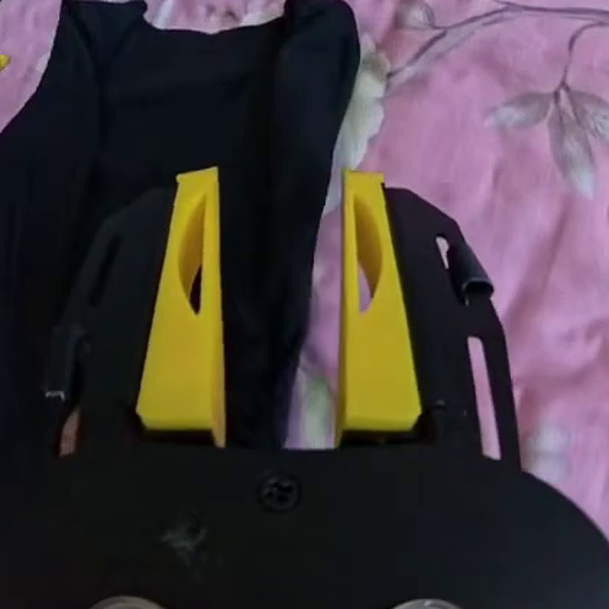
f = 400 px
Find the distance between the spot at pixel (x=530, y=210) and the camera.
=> about 6.8 inches
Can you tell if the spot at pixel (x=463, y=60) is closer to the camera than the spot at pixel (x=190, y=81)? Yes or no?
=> yes
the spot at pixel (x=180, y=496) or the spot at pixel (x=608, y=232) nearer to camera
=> the spot at pixel (x=180, y=496)
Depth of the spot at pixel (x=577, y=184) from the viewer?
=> about 6.4 inches
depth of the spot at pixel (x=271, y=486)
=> about 2.2 inches
